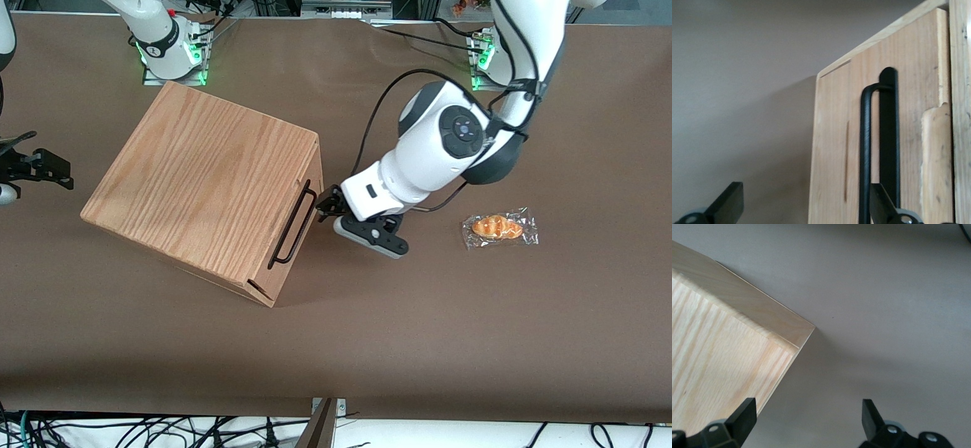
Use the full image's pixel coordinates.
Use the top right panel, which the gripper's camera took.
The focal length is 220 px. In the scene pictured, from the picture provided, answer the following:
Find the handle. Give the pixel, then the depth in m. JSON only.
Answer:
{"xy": [866, 153], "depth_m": 0.205}

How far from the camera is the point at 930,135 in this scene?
0.569 ft

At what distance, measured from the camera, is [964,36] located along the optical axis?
0.165 metres

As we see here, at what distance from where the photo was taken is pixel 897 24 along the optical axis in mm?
223

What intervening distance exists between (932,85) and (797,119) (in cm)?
30.8

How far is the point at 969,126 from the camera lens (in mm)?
159

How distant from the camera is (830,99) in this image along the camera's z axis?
385 millimetres

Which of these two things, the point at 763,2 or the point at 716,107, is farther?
the point at 763,2

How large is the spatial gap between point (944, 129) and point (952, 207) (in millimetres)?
61

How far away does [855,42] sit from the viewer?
510mm

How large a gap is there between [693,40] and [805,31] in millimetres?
218

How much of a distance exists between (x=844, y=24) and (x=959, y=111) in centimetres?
39.7

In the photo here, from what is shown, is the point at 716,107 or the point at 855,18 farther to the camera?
the point at 855,18

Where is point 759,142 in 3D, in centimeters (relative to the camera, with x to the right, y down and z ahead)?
(-11.9, 5.7, 41.3)

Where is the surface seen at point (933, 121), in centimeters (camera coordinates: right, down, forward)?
(9.0, 0.8, 17.3)

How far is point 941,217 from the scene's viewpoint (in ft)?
0.556

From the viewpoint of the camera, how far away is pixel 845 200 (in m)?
0.305
